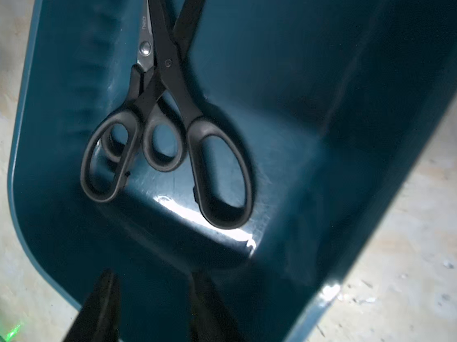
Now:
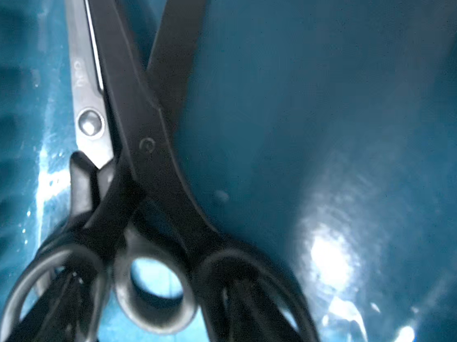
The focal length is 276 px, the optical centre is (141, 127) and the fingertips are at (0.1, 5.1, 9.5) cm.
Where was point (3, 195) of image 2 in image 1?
[97, 84]
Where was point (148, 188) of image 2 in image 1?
[166, 85]
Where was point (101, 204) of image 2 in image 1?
[143, 92]
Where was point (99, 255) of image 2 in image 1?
[138, 118]
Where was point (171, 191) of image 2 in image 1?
[178, 88]
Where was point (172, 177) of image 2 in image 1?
[179, 80]
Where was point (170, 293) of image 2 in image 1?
[173, 149]
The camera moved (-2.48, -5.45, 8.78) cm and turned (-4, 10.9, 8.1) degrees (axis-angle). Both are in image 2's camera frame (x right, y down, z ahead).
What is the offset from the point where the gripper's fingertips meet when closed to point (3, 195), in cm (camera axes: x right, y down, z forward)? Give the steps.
In image 1: (97, 84)
Lens distortion: small, but non-square pixels can throw off triangulation
Depth by eye ~ 9.5 cm
Right of the camera = (x - centre x) * depth / focal length = (3 - 141) * 9.5 / 276 = -4.8 cm
Down from the camera = (y - centre y) * depth / focal length = (195 - 127) * 9.5 / 276 = 2.3 cm
From the fingertips = (right, down, depth) - fingertips = (-4.8, 2.3, 9.5) - (0.1, 5.1, 9.5) = (-4.9, -2.8, 0.0) cm
Between the fingers? no
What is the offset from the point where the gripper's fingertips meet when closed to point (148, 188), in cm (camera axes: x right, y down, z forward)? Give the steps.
In image 1: (166, 85)
Lens distortion: small, but non-square pixels can throw off triangulation
Depth by eye ~ 8.3 cm
Right of the camera = (x - centre x) * depth / focal length = (148 - 141) * 8.3 / 276 = 0.2 cm
Down from the camera = (y - centre y) * depth / focal length = (188 - 127) * 8.3 / 276 = 1.8 cm
From the fingertips = (right, down, depth) - fingertips = (0.2, 1.8, 8.3) - (0.1, 5.1, 9.5) = (0.1, -3.3, -1.2) cm
Between the fingers? no
